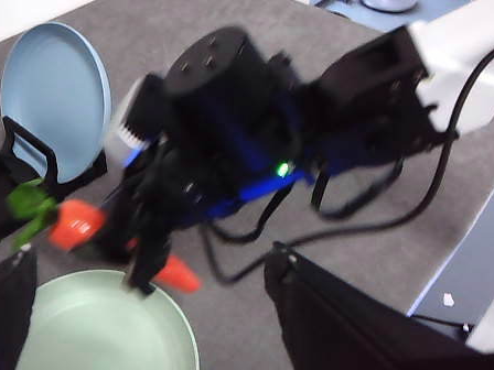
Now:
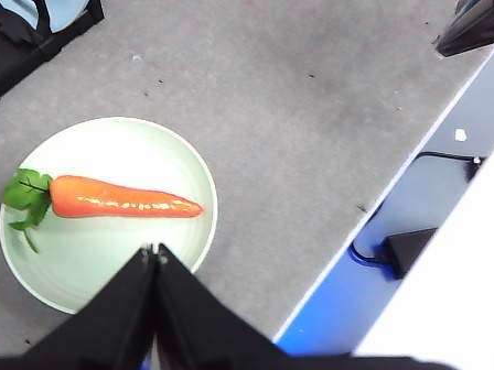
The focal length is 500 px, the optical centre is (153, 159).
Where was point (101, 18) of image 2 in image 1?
[105, 171]
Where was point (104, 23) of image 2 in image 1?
[107, 176]
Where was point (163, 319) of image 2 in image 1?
on the gripper
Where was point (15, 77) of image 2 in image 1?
[18, 222]
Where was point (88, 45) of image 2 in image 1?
[90, 196]
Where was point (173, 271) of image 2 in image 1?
on the gripper
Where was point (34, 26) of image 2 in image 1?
[42, 177]
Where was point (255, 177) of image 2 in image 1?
[242, 343]
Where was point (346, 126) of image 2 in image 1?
hidden
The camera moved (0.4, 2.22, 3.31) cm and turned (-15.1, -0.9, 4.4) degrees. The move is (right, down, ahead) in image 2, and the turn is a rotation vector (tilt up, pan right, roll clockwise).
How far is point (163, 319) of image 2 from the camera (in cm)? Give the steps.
In image 1: it moves with the camera, so can't triangulate
Estimated depth ≈ 10.5 cm
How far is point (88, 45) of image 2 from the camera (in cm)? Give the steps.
In image 1: (90, 196)
Lens distortion: small
Corrected for the turn = (90, 196) rotated by (15.1, 0.9, -4.4) degrees = (95, 68)
Parallax in y = 68 - 45 = 23 px
Pixels from centre = 68 - 159 = -91 px
Depth = (focal length · move down - pixels from centre · move ahead) / parallax = (500 · 2.22 - (-91) · 3.31) / 23 = (1110 - (-301.21)) / 23 = 1411.21 / 23 = 61.4 cm
